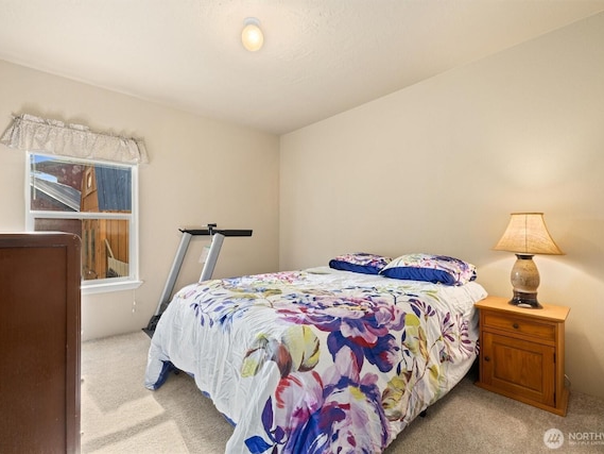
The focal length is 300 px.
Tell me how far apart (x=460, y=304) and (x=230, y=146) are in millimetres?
3230

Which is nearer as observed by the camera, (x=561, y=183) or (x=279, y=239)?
(x=561, y=183)

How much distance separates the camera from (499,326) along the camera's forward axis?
2028 mm

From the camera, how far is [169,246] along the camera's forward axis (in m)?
3.45

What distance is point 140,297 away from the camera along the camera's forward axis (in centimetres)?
327

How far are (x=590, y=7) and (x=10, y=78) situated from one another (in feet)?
14.6

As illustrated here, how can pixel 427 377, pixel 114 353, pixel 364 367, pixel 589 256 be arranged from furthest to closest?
pixel 114 353, pixel 589 256, pixel 427 377, pixel 364 367

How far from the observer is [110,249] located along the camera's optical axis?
317cm

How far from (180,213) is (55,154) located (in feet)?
4.11

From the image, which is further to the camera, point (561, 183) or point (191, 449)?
point (561, 183)

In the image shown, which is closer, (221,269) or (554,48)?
(554,48)

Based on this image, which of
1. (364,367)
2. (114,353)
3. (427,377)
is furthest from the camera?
(114,353)

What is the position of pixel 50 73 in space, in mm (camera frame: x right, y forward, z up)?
(-2307, 2720, 1402)

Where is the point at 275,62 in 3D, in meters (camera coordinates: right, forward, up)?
(-0.23, 2.54, 1.41)

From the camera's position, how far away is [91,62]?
253 cm

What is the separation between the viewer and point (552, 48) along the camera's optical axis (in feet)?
7.19

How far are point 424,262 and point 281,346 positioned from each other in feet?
5.28

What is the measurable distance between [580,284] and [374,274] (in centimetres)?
144

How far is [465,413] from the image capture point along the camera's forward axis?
1815 millimetres

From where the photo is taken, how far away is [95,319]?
2967mm

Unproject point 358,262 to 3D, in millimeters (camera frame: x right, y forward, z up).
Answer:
(558, 2954, -348)

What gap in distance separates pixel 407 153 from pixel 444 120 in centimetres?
44

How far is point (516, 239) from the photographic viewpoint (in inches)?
79.4
